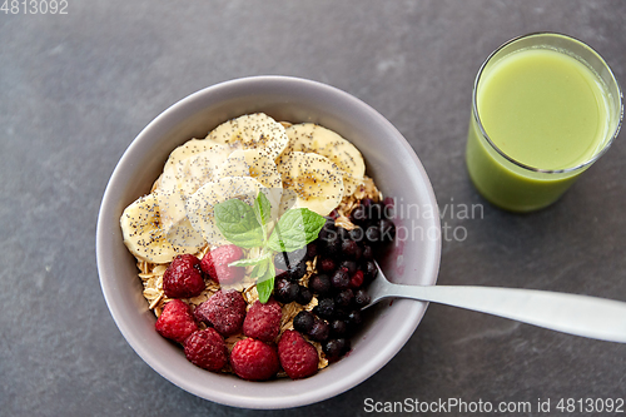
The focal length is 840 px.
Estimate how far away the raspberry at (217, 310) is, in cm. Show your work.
Opposite edges: (194, 312), (246, 312)
True size ≈ 2.3 cm
Apparent size = 246 - 194 = 52 px
Distance = focal length · true size / apparent size = 840 · 2.3 / 52 = 37.2 cm
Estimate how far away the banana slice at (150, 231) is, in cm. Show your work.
Opposite edges: (129, 205), (172, 259)
True size ≈ 3.1 cm
Apparent size = √((172 - 129)² + (259 - 205)²) = 69 px
Distance = focal length · true size / apparent size = 840 · 3.1 / 69 = 37.7 cm
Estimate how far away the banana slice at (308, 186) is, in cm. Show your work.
Opposite edges: (282, 182), (343, 182)
True size ≈ 2.9 cm
Apparent size = 343 - 282 = 61 px
Distance = focal length · true size / apparent size = 840 · 2.9 / 61 = 39.9 cm
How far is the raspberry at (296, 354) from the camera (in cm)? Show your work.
Opposite edges: (294, 330), (294, 379)
True size ≈ 2.1 cm
Apparent size = 379 - 330 = 49 px
Distance = focal length · true size / apparent size = 840 · 2.1 / 49 = 36.0 cm
